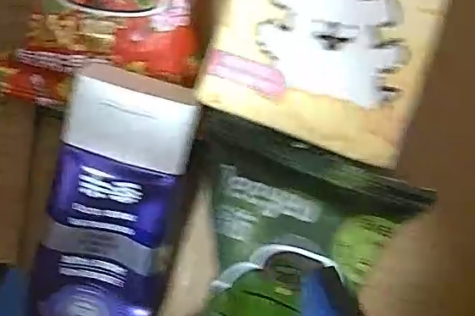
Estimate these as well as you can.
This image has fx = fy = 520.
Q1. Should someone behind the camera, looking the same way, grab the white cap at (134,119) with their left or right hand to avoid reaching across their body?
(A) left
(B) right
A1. A

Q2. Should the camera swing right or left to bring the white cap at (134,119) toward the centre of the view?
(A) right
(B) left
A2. B

